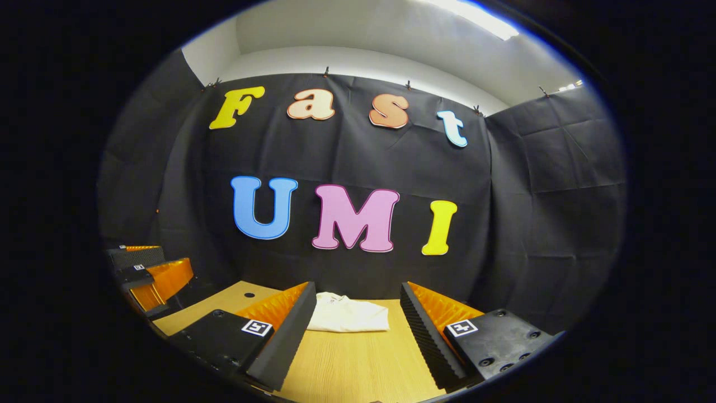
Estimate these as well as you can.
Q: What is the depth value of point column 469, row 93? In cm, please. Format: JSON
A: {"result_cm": 99.0}
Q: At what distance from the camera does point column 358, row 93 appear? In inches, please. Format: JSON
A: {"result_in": 31.5}
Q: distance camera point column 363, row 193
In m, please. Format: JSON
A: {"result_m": 0.763}
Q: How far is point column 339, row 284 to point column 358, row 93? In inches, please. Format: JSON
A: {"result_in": 44.6}
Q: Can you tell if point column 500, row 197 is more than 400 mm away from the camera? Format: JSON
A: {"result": true}
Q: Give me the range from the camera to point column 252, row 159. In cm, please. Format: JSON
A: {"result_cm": 71.9}
